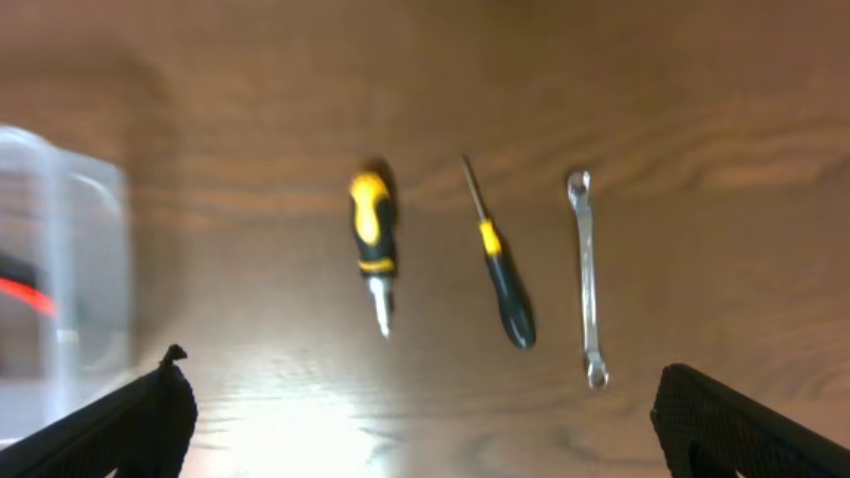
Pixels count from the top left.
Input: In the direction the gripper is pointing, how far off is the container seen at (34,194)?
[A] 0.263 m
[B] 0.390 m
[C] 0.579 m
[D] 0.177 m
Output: [A] 0.263 m
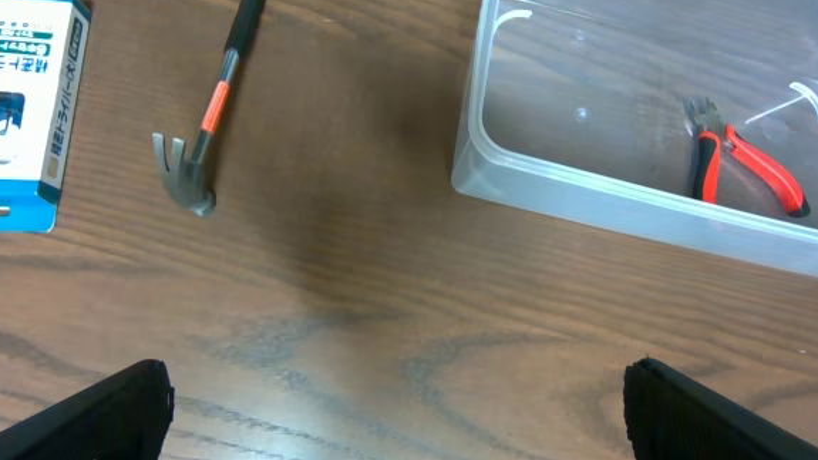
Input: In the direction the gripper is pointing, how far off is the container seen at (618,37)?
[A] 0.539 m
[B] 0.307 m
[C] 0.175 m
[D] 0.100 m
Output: [B] 0.307 m
